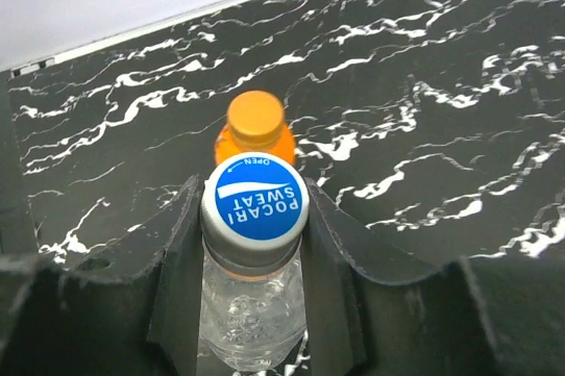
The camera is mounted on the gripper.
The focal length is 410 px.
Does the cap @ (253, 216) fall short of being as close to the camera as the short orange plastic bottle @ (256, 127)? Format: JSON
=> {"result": "no"}
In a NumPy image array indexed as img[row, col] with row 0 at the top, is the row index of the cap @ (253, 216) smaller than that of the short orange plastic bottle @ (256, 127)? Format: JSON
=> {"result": "no"}
